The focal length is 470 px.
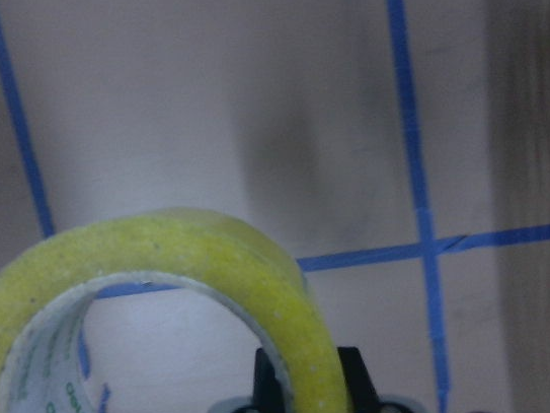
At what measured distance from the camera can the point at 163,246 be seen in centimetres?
11.9

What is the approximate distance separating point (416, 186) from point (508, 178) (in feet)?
0.172

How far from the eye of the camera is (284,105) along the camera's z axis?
0.274 metres

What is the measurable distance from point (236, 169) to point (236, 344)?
0.374 ft

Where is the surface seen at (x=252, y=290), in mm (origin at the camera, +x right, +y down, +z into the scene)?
(-6, 21, 119)

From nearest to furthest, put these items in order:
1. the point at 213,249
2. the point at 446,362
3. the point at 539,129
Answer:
the point at 213,249
the point at 539,129
the point at 446,362

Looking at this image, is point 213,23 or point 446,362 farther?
point 446,362

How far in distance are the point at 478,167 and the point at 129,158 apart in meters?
0.208

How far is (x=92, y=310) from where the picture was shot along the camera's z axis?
30.8cm

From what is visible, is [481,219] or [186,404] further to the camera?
[186,404]

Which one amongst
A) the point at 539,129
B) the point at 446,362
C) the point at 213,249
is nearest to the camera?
the point at 213,249

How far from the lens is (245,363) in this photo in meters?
0.308

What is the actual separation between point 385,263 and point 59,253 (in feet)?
0.690

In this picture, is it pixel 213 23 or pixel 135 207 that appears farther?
pixel 135 207

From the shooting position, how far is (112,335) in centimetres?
31.1

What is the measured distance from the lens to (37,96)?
11.15 inches

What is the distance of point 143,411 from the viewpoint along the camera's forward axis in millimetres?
320

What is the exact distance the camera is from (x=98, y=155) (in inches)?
11.33

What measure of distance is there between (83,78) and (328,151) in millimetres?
152

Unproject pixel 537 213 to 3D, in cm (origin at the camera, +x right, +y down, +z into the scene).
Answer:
(15.4, 0.4, 27.6)

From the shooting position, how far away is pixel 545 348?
29.2 centimetres

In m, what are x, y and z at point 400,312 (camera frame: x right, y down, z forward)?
(0.078, 0.066, 0.294)
